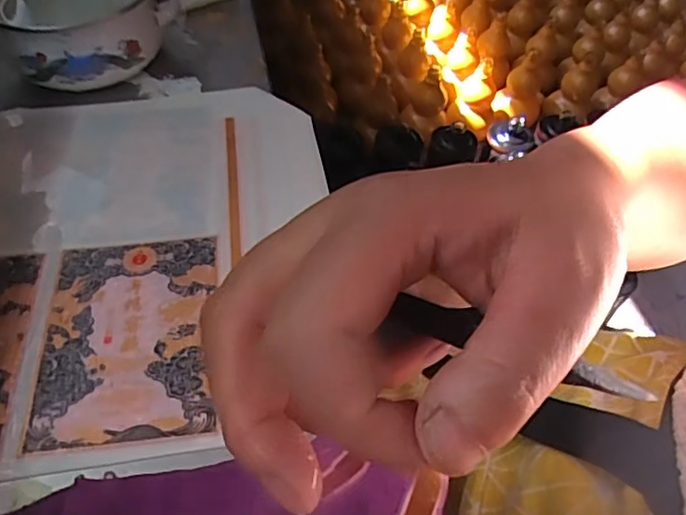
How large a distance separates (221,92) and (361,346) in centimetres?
39.7

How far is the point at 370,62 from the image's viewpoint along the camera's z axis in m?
1.210

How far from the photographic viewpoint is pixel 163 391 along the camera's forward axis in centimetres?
31.9

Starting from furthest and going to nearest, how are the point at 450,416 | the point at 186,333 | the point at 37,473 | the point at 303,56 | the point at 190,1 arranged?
the point at 303,56
the point at 190,1
the point at 186,333
the point at 37,473
the point at 450,416

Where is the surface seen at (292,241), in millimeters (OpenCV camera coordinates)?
(-13, -4, 161)

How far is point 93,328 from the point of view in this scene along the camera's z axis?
0.343 meters

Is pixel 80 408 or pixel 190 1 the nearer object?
pixel 80 408

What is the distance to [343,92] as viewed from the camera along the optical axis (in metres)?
1.198

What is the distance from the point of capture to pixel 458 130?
3.297ft

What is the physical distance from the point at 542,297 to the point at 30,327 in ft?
0.989

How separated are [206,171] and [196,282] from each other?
95 millimetres

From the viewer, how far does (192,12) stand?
56.0 cm

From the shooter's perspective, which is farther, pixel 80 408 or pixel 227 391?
pixel 80 408

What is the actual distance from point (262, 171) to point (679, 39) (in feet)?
4.084

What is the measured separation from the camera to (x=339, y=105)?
3.872 feet

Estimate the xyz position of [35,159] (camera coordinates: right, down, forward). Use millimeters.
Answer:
(-217, -69, 425)

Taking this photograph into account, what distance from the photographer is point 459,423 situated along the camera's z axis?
0.435 feet

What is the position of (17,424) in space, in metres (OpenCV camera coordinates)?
(-0.164, 0.084, 0.304)

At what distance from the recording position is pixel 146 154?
1.418 feet

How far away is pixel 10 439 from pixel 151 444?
6.9 cm

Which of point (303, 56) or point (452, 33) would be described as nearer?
point (303, 56)

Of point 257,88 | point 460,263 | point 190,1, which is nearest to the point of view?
point 460,263

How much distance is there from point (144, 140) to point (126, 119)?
0.033 m
